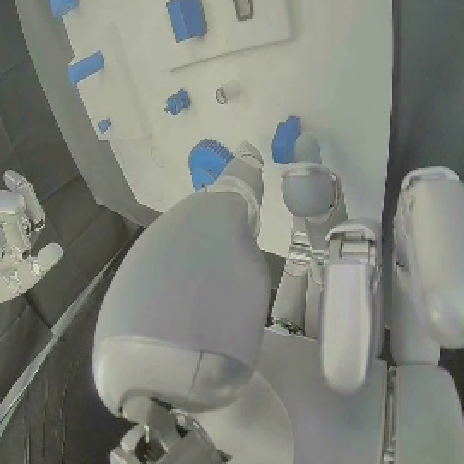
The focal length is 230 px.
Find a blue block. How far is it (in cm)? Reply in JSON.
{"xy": [187, 17], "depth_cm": 11.6}
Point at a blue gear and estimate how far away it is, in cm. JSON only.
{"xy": [208, 161], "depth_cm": 19.1}
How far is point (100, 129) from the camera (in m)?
0.249
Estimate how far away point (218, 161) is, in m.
0.185
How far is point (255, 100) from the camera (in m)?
0.152
